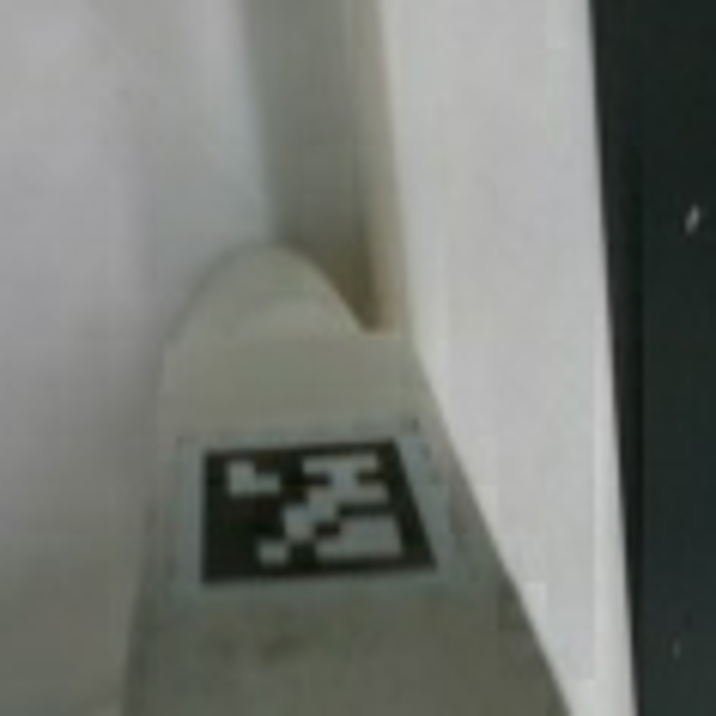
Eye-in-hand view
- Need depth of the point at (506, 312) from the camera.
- 13.2 cm
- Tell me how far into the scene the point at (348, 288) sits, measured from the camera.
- 15.6 cm
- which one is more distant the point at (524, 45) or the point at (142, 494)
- the point at (142, 494)
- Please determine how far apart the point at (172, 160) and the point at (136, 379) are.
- 2.0 cm
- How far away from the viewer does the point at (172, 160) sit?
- 14.7 cm
